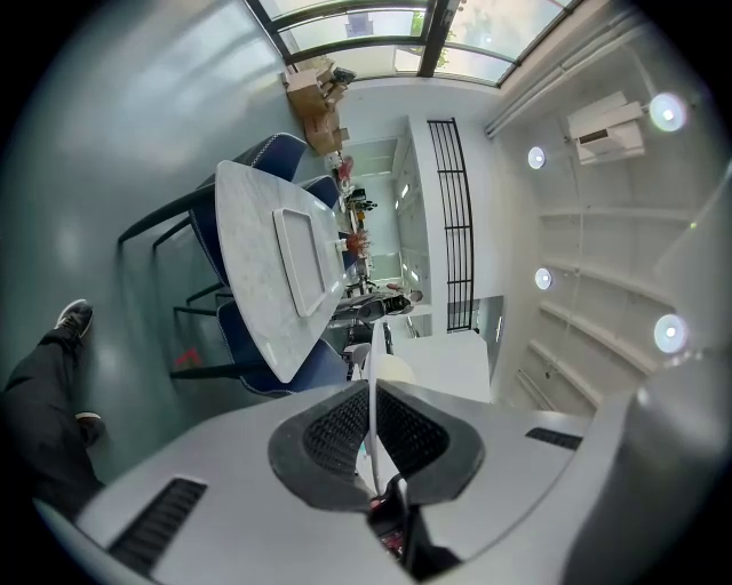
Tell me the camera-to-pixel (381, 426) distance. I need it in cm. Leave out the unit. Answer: 9.1
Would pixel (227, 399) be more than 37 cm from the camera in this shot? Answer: yes
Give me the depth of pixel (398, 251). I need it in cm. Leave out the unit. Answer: 714.0
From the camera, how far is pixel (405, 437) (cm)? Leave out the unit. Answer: 7.2
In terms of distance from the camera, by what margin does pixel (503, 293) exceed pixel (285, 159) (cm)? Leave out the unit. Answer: 381.1
